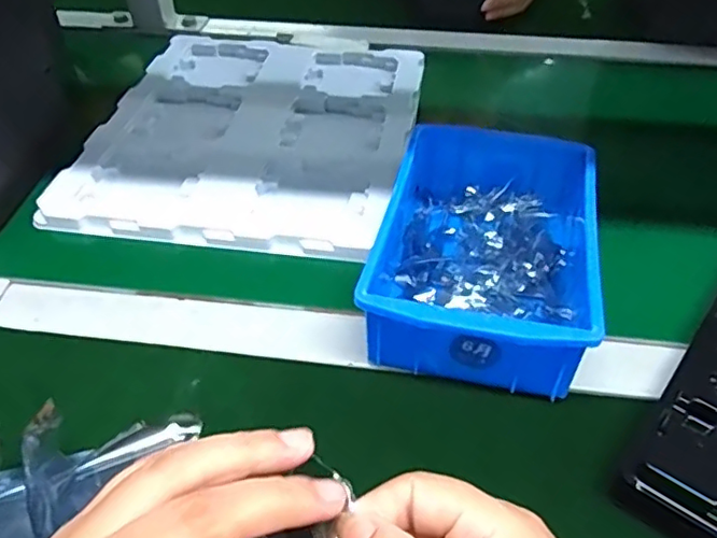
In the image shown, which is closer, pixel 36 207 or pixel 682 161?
pixel 36 207

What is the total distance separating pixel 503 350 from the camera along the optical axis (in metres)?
0.356

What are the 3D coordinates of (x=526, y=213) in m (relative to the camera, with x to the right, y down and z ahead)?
(0.128, -0.042, 0.482)

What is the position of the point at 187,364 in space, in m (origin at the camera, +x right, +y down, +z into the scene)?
(-0.107, 0.060, 0.399)

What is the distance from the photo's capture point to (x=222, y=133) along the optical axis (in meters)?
0.574

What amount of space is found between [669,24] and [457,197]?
42.0 centimetres

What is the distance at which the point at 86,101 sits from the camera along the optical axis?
2.098 ft

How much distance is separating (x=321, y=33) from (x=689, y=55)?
415 mm

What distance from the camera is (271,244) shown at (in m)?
0.471

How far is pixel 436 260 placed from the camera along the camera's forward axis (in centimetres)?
44.5

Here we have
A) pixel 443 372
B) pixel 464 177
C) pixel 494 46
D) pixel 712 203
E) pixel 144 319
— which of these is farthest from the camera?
pixel 494 46

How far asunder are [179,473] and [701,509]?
0.244 meters

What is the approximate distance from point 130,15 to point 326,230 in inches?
18.28

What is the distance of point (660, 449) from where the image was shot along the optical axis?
0.319 metres

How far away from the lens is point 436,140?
1.594 ft

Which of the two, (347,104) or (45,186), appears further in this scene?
(347,104)

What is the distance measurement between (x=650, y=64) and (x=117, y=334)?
0.624m

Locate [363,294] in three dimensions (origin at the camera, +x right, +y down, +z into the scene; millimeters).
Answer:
(3, 14, 347)

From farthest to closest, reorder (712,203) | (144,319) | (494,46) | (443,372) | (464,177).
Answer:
(494,46)
(712,203)
(464,177)
(144,319)
(443,372)

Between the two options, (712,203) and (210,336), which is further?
(712,203)

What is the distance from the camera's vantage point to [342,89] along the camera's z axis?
2.099 feet

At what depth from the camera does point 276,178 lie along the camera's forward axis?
0.531 meters
